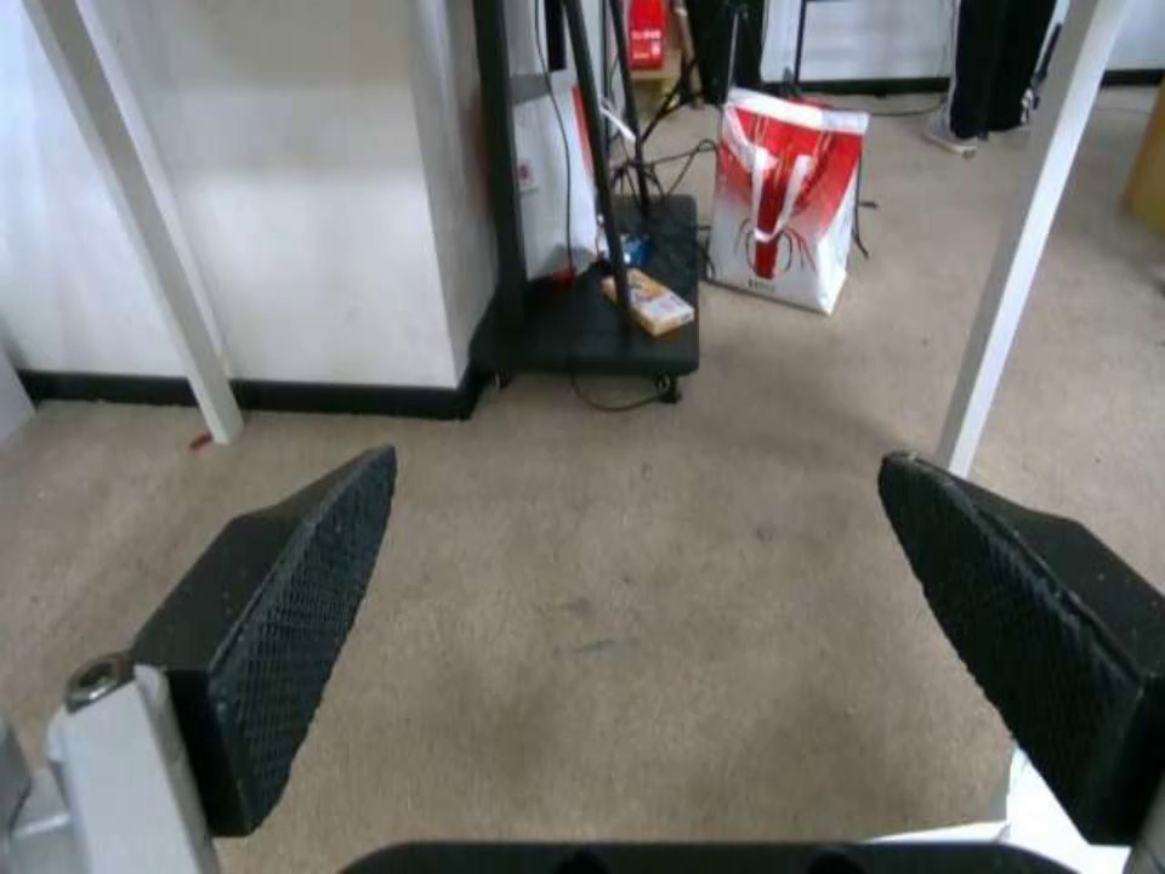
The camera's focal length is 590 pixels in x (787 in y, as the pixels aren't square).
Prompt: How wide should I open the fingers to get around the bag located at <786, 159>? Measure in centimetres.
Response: 27.6 centimetres.

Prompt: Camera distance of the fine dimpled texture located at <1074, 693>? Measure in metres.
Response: 0.074 metres.

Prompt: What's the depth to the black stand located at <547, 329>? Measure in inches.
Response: 43.1 inches.

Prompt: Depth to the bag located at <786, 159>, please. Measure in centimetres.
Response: 116.1 centimetres.

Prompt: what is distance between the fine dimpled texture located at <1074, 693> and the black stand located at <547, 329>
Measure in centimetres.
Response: 104.4 centimetres.

